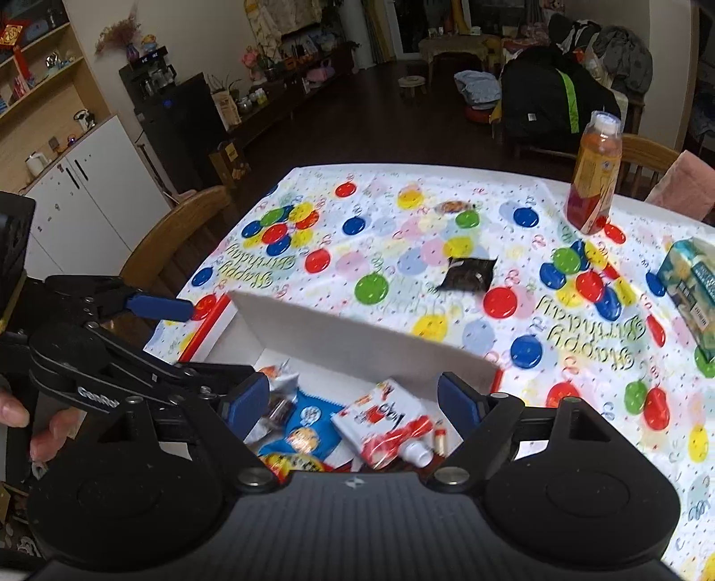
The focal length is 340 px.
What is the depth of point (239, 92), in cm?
250.7
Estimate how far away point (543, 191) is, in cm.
46.3
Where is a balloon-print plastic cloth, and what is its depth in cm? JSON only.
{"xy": [574, 315], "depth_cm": 34.3}
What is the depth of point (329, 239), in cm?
51.9
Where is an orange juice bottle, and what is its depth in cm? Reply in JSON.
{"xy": [602, 144], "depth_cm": 31.2}
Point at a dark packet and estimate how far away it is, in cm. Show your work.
Pixel: (473, 275)
Edges: (465, 291), (466, 258)
Size in pixels = √((466 - 465)² + (291 - 258)²) = 33 px
Real size ≈ 4.0 cm
Distance = focal length × real size / size in pixels = 340 × 4.0 / 33 = 41.2 cm
